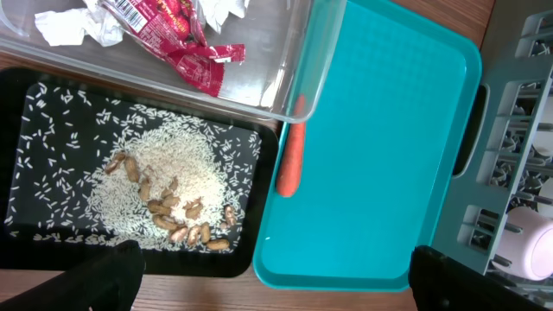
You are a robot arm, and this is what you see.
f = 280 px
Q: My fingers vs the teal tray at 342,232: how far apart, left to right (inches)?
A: 3.8 right
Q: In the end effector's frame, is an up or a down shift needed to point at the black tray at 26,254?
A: down
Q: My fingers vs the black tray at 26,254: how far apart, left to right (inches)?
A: 10.3 left
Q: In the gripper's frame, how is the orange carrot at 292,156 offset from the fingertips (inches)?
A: 0.7 right; 3.3 down; 9.6 forward
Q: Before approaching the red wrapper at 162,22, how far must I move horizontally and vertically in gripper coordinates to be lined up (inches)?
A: 4.4 left; 2.7 up
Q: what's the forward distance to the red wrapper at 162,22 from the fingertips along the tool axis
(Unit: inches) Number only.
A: 8.9
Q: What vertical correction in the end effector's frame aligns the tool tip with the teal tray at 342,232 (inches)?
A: 8.5 down
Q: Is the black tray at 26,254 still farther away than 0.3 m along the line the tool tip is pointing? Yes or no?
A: no
